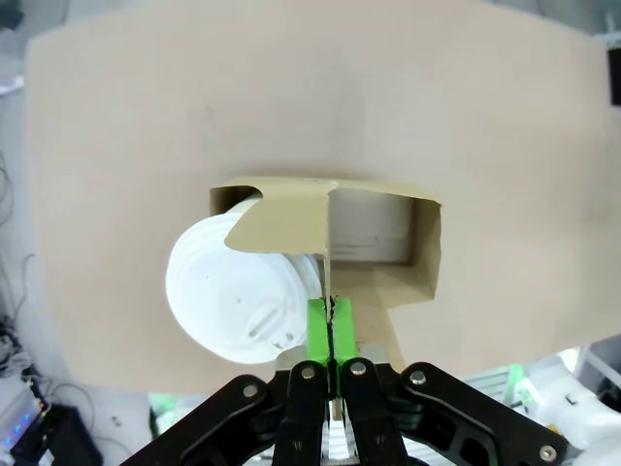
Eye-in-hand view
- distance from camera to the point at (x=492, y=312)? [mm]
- 507 millimetres
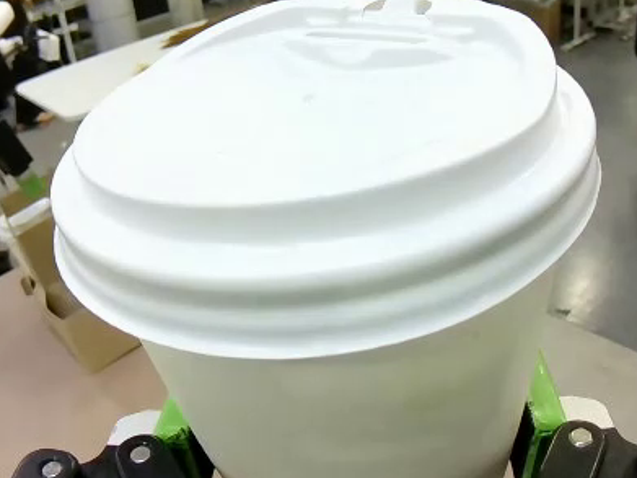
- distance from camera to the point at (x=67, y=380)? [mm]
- 677 millimetres
